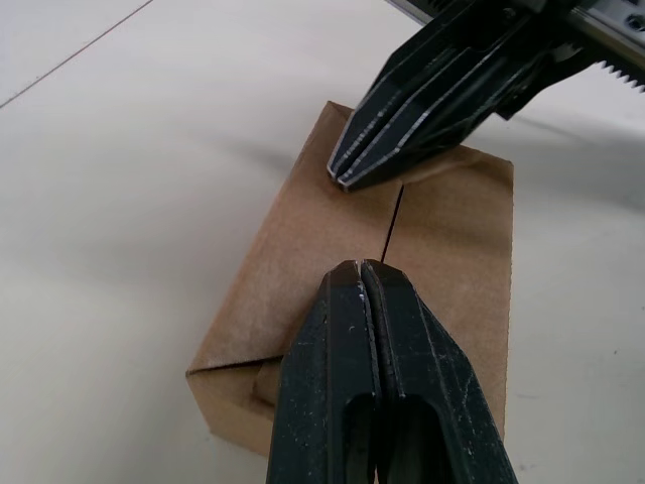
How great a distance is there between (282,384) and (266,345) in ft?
0.091

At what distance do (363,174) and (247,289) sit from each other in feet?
0.149

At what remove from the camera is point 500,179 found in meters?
0.127

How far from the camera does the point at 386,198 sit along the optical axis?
0.391ft

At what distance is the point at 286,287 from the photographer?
9.8 centimetres

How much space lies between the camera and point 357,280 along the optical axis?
8.0 centimetres

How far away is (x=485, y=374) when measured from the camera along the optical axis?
93 mm

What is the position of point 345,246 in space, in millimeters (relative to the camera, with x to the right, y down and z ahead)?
(6, 2, 109)

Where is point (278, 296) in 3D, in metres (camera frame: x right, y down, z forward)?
(-0.011, 0.014, 0.097)

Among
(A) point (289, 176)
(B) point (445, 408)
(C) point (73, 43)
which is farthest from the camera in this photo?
(C) point (73, 43)

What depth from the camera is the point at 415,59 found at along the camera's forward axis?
0.367 ft

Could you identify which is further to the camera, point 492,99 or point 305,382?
point 492,99

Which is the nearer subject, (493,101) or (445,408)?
(445,408)

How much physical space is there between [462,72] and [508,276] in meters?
0.057

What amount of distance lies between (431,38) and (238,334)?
95mm

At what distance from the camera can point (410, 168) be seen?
0.398 ft

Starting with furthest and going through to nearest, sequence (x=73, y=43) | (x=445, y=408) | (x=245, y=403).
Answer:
(x=73, y=43) > (x=245, y=403) > (x=445, y=408)

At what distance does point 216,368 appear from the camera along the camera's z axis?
0.087 m

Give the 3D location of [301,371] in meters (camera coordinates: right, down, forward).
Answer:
(-0.003, 0.021, 0.063)

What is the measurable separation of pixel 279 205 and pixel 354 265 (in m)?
0.032

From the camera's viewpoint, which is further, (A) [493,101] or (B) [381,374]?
(A) [493,101]

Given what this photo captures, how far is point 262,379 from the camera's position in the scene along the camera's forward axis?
0.087 meters
